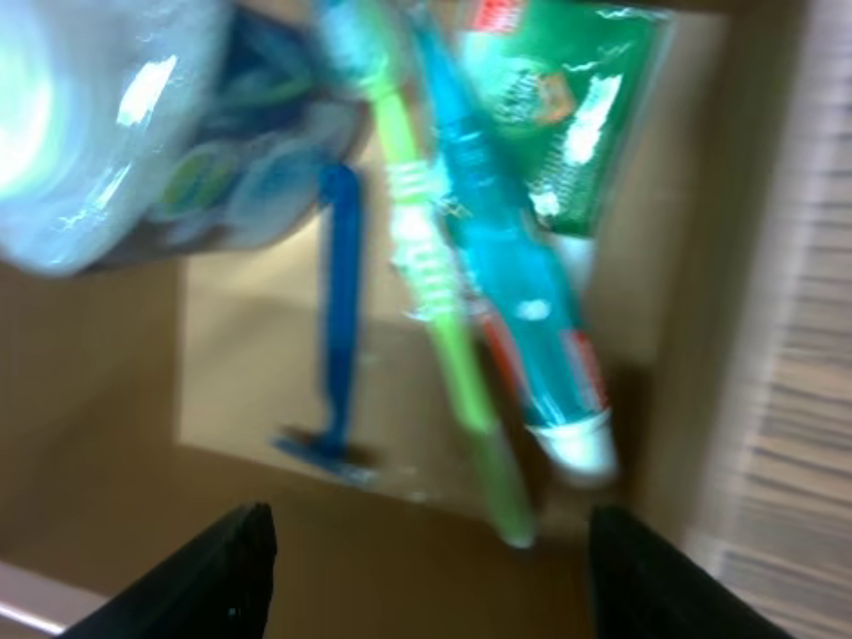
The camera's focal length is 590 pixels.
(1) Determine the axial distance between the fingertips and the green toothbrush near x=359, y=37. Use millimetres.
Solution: 96mm.
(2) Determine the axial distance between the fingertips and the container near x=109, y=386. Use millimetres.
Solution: 106mm.
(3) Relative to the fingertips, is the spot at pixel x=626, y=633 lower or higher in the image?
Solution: Lower.
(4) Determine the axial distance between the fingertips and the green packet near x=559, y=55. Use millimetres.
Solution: 102mm.
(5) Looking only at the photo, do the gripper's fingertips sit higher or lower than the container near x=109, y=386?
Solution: Lower.
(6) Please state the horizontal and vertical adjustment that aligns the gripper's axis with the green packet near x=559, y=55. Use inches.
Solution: Right 1.5in / up 2.8in.
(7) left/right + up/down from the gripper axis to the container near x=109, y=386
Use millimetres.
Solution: Left 111mm / down 35mm.
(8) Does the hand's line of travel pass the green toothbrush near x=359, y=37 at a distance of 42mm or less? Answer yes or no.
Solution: No.
